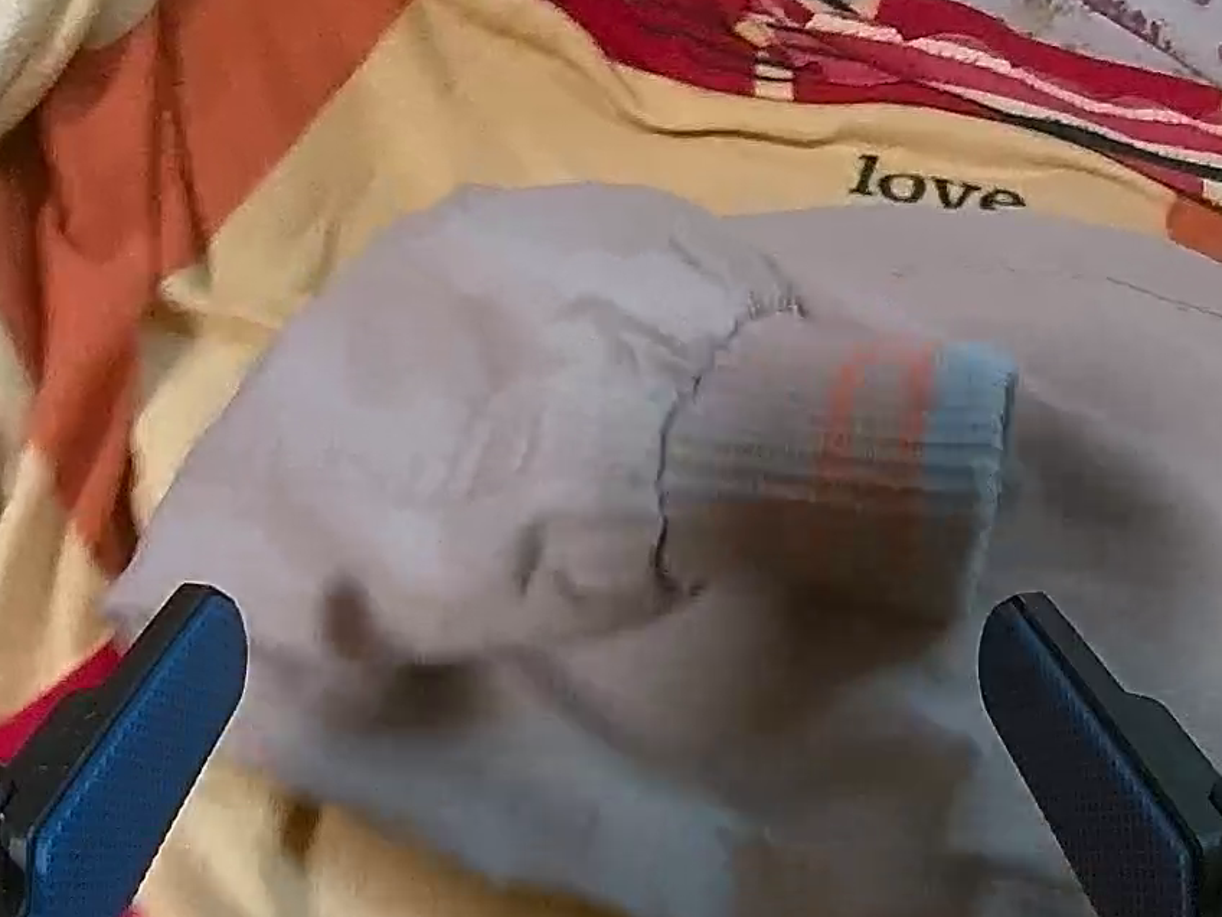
What would you say the width of the ribbed cuff at 842,463 is? Answer in a sentence.
I'd put it at 0.048m.
Find the distance between the ribbed cuff at 842,463 and the camera. Tell me briefly.
0.119m or so.
